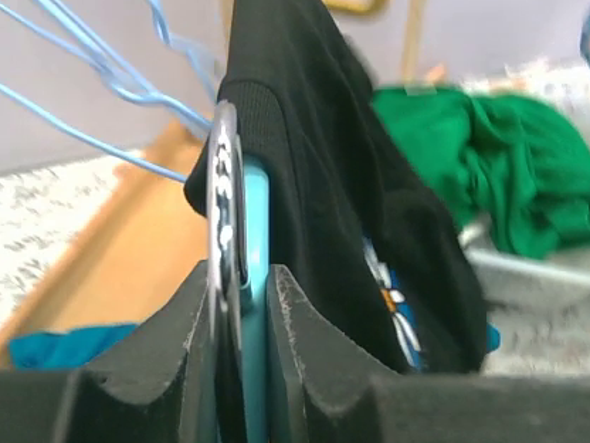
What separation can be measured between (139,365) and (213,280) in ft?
0.124

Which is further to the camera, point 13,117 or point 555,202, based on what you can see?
point 13,117

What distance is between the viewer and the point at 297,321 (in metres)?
0.100

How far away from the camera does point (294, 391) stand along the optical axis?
6.9 cm

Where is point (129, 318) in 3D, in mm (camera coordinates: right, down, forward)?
(-183, 107, 605)

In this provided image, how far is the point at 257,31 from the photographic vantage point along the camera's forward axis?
194 mm

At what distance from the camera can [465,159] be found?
21.30 inches

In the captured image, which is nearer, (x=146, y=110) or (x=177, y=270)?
(x=177, y=270)

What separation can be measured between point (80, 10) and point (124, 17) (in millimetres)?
56

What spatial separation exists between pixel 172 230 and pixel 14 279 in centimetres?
19.9

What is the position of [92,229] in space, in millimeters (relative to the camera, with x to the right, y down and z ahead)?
(-239, 9, 641)

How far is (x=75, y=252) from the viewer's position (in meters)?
0.616

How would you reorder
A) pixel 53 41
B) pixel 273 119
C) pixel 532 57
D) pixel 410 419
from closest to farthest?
pixel 410 419
pixel 273 119
pixel 53 41
pixel 532 57

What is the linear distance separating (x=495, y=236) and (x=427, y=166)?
0.102 metres

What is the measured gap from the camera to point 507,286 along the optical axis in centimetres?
58.2

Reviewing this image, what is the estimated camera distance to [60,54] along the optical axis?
71.9cm

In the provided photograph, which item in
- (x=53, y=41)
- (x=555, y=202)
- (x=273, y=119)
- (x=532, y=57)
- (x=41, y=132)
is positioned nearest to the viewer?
(x=273, y=119)

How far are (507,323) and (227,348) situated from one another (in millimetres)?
568

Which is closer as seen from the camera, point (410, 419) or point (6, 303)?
point (410, 419)

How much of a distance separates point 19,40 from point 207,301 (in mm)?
717

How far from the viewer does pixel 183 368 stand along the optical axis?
0.077 metres

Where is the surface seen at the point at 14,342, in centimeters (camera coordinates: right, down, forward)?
(-28.0, 12.1, 53.5)

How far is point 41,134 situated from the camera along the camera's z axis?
786mm
